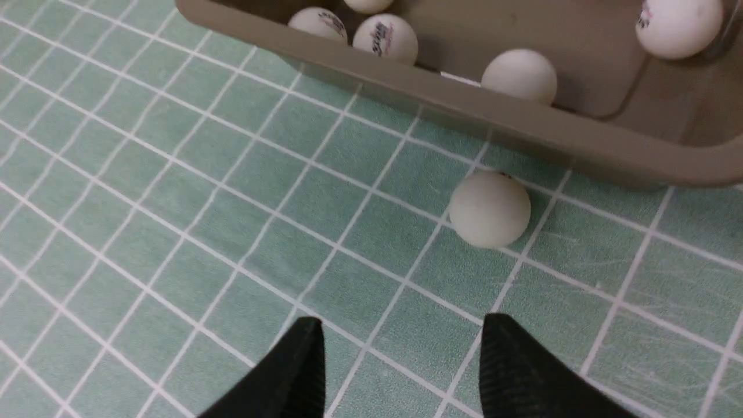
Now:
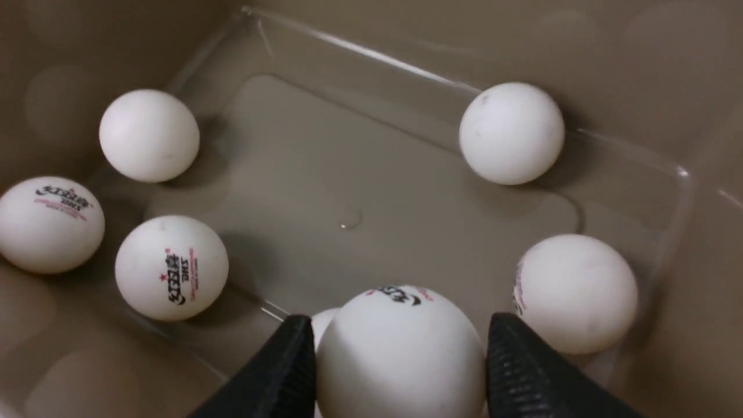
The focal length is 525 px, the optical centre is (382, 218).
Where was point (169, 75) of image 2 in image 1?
out of view
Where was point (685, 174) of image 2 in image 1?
out of view
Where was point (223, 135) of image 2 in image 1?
out of view
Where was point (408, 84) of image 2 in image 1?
out of view
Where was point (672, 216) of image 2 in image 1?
out of view
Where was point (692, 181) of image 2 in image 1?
out of view
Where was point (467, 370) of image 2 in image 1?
moved
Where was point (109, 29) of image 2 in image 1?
out of view
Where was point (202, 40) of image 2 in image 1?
out of view
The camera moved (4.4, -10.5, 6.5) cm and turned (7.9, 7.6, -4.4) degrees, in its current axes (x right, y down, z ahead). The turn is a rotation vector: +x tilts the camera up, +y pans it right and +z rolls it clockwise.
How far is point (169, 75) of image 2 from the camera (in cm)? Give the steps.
Same point in image 1: out of view, so can't triangulate
Depth by eye ≈ 26.5 cm
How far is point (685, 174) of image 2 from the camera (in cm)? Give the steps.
Same point in image 1: out of view, so can't triangulate
Depth by eye ≈ 21.5 cm
